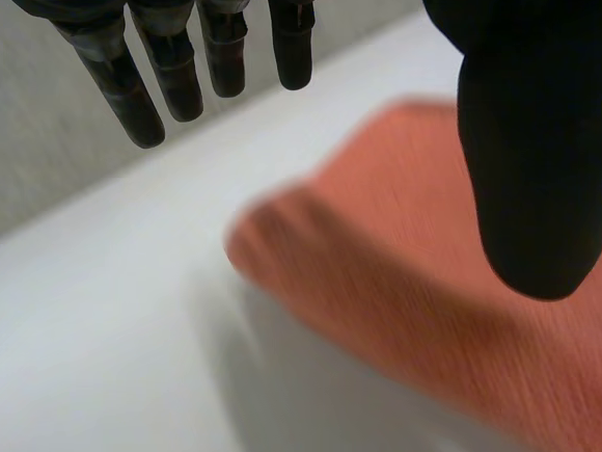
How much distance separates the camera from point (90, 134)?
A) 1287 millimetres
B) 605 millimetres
B
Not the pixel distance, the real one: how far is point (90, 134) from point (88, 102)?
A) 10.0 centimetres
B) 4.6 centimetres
B
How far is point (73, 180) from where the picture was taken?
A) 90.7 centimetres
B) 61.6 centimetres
B
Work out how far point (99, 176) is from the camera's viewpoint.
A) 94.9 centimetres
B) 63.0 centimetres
B
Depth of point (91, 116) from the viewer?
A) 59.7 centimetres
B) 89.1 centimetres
A
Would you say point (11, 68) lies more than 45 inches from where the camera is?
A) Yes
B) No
B
